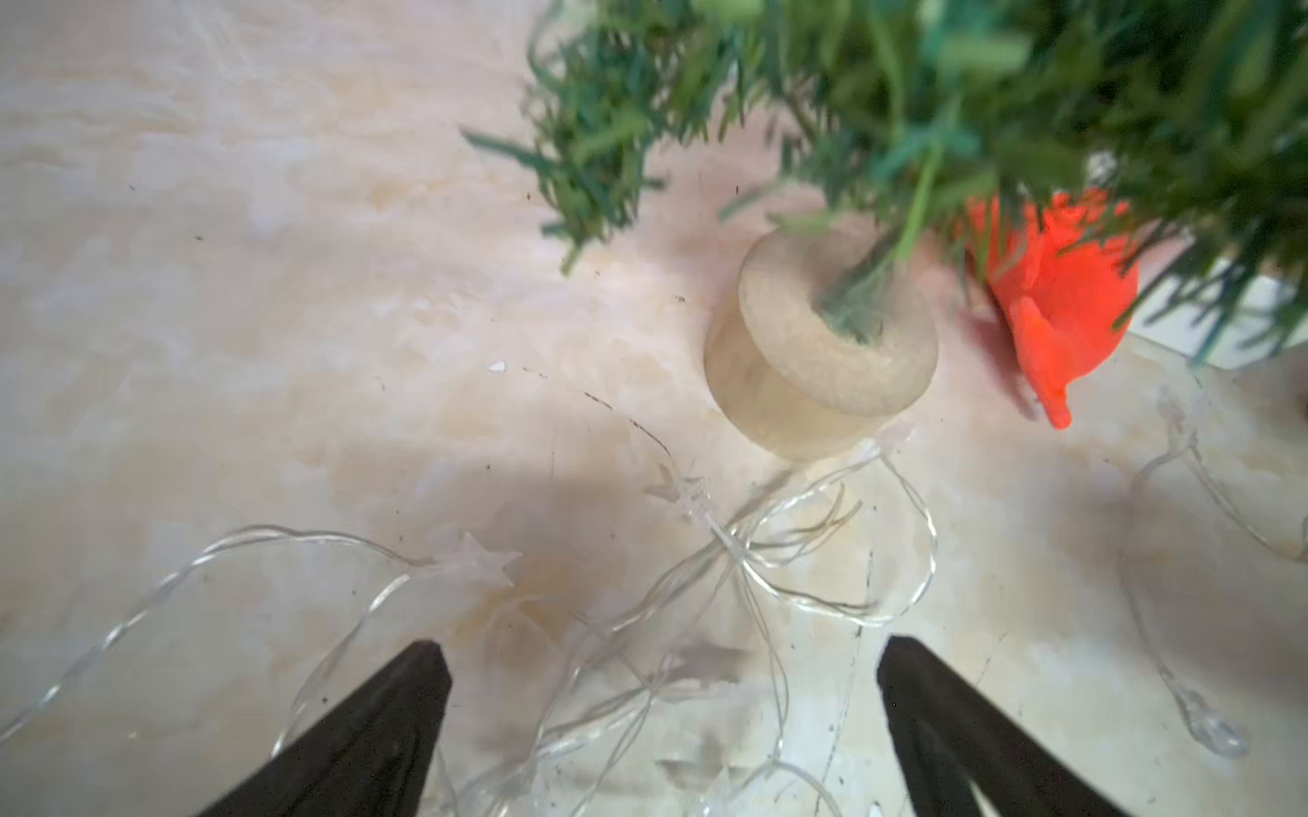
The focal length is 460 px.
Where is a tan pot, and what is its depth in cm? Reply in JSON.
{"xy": [806, 389], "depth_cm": 17.9}
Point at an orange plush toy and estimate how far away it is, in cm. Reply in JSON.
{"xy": [1065, 293], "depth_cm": 25.3}
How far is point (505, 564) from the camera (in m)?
0.18
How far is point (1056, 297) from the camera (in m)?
0.26
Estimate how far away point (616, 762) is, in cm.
15.8
